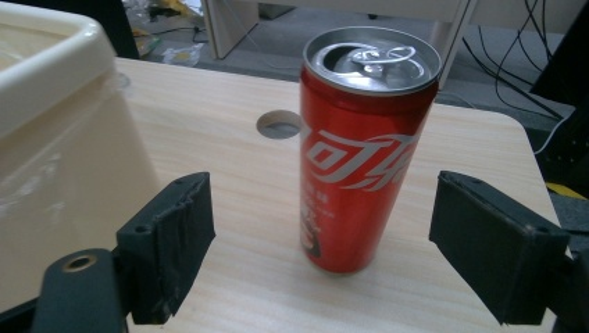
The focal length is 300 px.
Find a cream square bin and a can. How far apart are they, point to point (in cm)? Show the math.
Cream square bin: at (78, 182), depth ≈ 14.6 cm
Can: at (371, 65), depth ≈ 11.7 cm
Difference across the image ≈ 14.3 cm
Depth difference = 14.6 − 11.7 = 2.9 cm
Total distance = √(difference across the image² + depth difference²) = √(14.3² + 2.9²) = 14.6 cm
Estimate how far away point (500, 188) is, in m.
0.261
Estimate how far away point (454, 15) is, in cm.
125.8
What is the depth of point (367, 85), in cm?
10.6
